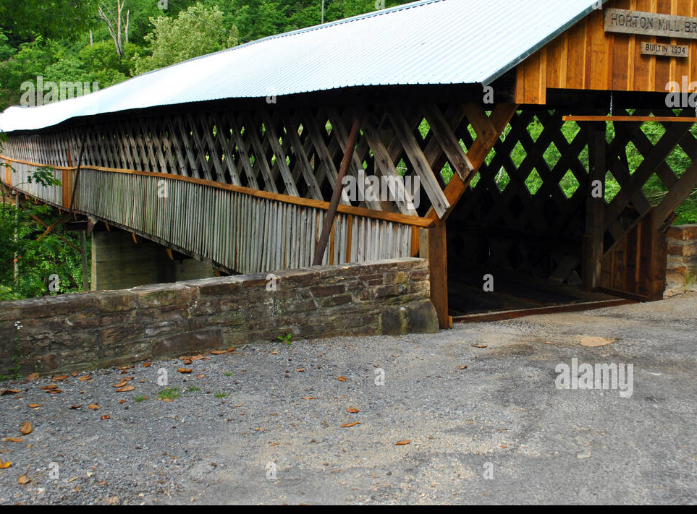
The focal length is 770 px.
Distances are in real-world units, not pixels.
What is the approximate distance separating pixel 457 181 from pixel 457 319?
1.72 m

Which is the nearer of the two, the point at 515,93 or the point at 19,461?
the point at 19,461

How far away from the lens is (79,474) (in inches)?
168

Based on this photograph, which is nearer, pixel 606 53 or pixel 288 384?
pixel 288 384

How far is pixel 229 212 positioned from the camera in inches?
484

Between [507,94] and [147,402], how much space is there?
4258mm

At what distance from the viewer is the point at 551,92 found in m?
9.18

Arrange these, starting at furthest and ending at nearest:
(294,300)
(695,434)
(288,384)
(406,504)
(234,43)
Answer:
(234,43) → (294,300) → (288,384) → (695,434) → (406,504)

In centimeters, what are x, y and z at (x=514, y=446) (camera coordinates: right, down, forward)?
(100, 114, 464)

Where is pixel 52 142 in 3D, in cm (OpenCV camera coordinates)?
(-988, -383, 2586)

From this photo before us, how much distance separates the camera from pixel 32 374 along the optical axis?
18.9 feet

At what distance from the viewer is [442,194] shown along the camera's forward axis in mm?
7921

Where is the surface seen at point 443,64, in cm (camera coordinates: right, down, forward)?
(94, -192, 751)

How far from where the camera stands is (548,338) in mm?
7614

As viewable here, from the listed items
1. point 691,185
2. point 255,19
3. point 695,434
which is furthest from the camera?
point 255,19

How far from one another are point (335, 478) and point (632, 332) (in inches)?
188

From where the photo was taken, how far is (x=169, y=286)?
21.0ft

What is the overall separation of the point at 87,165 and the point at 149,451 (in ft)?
60.5

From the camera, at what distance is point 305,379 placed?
6.03 m

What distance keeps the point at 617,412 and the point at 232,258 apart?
799 centimetres

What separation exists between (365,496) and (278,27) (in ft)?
175

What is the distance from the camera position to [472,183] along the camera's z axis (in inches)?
573
